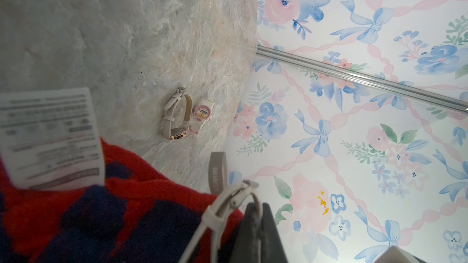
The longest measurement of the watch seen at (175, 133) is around 7.0 centimeters.
